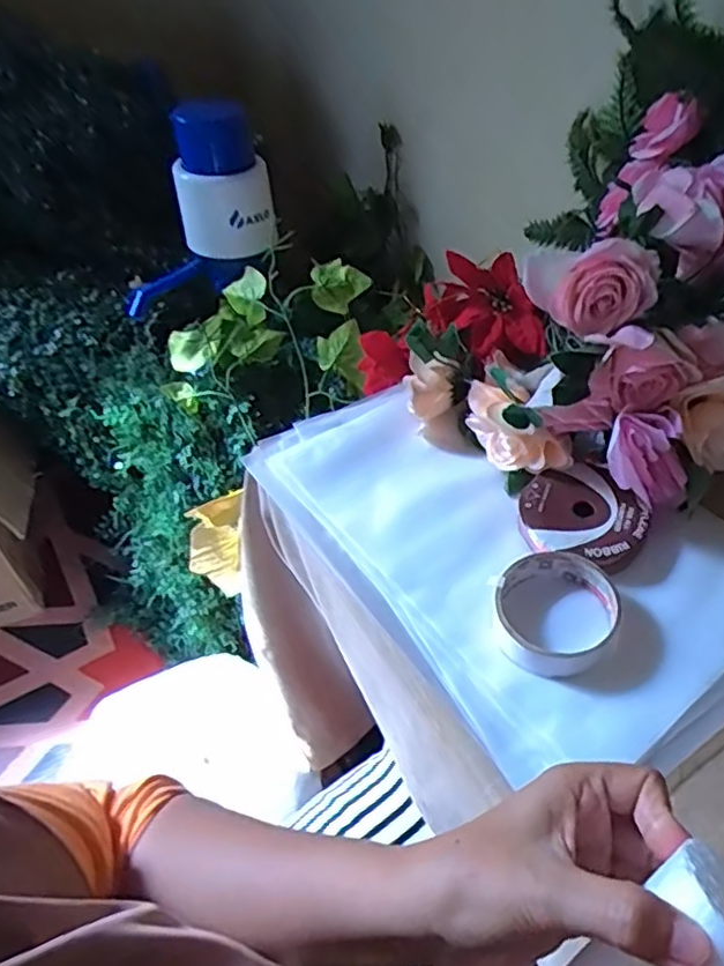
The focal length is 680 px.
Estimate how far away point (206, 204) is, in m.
0.776
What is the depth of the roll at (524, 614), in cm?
45.0
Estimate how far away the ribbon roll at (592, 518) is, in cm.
50.3
